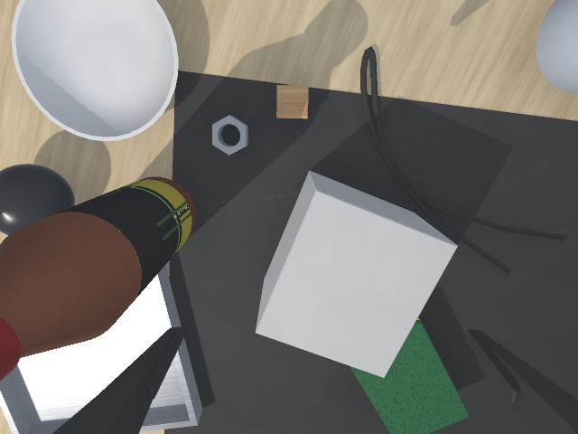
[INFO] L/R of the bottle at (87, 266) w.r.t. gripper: Left.
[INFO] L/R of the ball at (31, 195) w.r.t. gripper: Left.
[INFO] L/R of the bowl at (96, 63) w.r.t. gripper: Left.
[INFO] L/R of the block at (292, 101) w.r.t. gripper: Left.
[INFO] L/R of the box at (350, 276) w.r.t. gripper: Right.
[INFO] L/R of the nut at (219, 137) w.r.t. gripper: Left.
